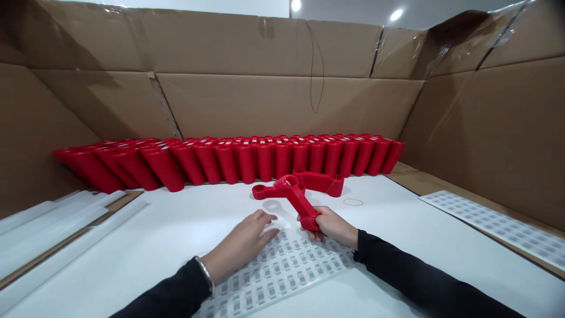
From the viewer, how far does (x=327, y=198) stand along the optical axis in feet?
1.374

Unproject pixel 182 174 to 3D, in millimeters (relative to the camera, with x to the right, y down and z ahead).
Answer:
(-354, 75, 480)

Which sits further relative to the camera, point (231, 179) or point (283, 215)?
point (231, 179)

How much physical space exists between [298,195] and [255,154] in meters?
0.252

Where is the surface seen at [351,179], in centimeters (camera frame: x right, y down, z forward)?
(24.0, 11.2, 53.9)

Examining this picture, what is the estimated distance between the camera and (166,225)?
330mm

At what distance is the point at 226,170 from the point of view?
476 millimetres

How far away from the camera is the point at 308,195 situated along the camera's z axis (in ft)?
1.438

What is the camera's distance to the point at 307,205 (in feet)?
0.933

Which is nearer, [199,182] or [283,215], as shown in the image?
[283,215]

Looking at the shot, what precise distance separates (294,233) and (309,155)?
300 millimetres

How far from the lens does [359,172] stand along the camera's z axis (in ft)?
1.816

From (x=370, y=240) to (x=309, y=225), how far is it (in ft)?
0.324

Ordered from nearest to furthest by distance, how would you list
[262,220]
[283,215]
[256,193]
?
[262,220] → [283,215] → [256,193]

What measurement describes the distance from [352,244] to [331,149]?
34.5cm

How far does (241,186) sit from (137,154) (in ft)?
1.064

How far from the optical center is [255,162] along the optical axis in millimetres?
483

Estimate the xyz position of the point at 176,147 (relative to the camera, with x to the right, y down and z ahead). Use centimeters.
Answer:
(-33.7, -4.1, 43.1)

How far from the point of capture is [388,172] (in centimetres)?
56.5

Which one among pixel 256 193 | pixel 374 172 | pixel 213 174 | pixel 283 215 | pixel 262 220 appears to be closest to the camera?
pixel 262 220

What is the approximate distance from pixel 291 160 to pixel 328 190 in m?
0.175

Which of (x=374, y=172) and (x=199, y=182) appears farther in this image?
(x=374, y=172)

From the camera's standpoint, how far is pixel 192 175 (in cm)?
47.1
